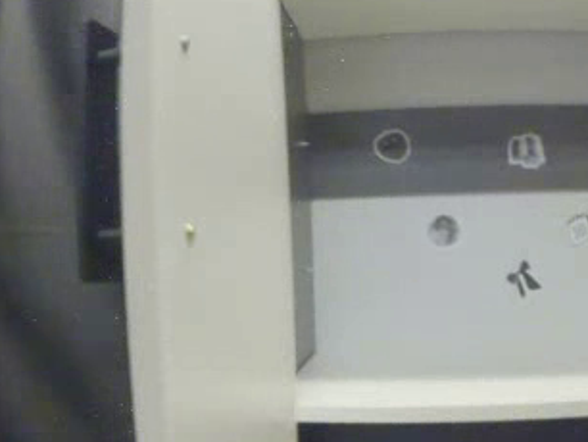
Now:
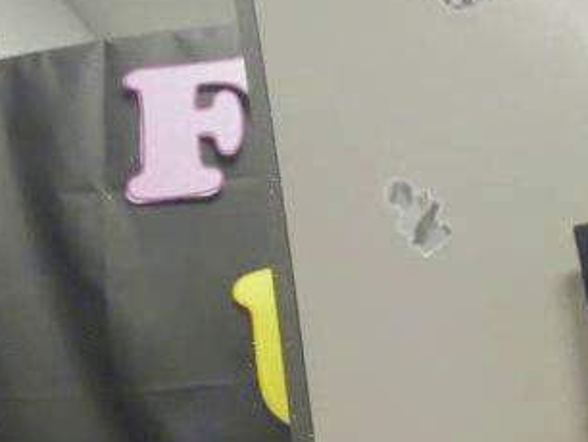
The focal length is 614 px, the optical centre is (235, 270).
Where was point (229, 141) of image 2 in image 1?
hidden
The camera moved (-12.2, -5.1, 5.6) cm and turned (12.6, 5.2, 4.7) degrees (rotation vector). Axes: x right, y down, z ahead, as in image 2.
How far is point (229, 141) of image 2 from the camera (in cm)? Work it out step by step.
Match in image 1: hidden, so can't triangulate
Depth by eye ≈ 100.9 cm
